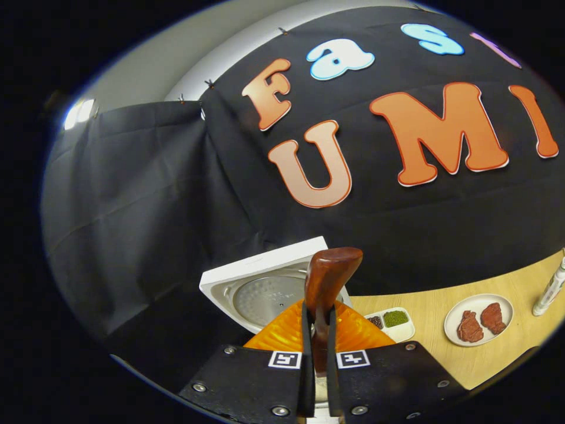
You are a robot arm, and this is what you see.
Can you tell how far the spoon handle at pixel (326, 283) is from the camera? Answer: 4.1 inches, roughly.
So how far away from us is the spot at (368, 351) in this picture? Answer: Around 2.4 inches.
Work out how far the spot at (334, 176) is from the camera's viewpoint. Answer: 22.5 inches.
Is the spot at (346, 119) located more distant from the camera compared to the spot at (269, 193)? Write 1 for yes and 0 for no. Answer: 0
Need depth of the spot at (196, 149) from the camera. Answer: I'd estimate 30.1 inches.
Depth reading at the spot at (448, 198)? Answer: It's roughly 15.0 inches from the lens.
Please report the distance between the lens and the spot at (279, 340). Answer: Maybe 3.6 inches.
